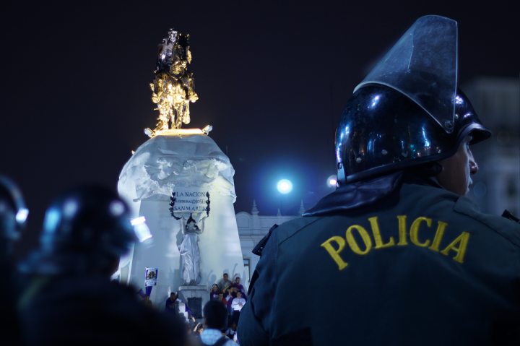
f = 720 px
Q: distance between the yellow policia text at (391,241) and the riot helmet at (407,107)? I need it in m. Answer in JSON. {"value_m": 0.29}
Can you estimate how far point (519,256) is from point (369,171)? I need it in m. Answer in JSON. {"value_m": 0.35}
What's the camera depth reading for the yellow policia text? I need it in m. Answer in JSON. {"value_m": 1.48}
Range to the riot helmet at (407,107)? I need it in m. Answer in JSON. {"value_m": 1.52}
